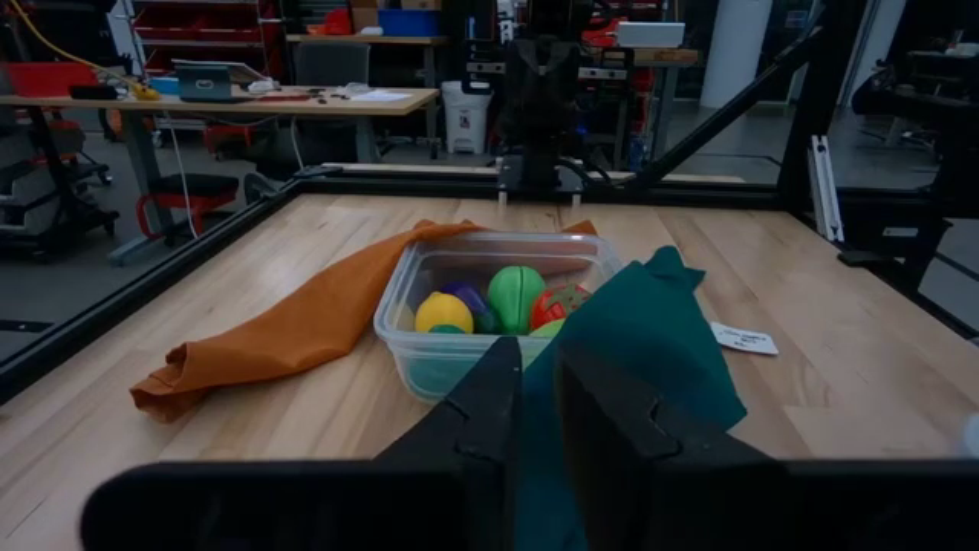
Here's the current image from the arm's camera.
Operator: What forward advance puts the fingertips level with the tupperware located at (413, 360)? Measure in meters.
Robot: Approx. 0.172 m
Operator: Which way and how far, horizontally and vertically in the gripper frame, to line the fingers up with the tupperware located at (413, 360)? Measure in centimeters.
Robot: Left 5.9 cm and down 9.4 cm
